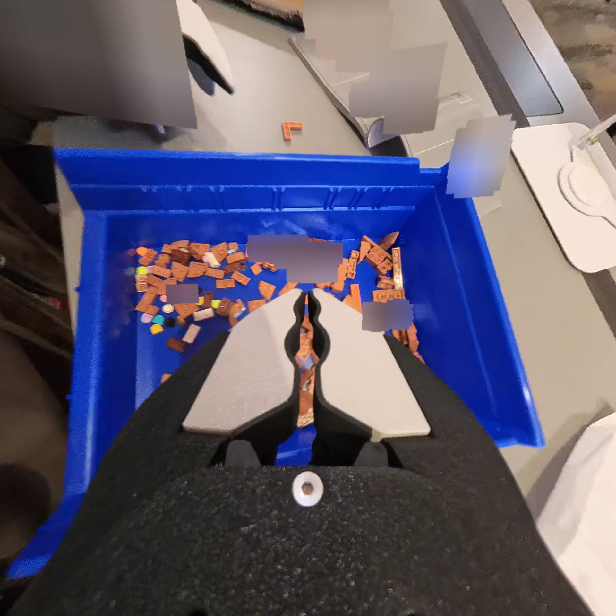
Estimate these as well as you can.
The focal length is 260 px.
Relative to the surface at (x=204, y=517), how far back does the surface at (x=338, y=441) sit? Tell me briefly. The gap is 2.8 cm.
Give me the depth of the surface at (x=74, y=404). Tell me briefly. Maybe 16.9 cm.
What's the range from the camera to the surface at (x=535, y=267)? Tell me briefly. 32.5 cm.
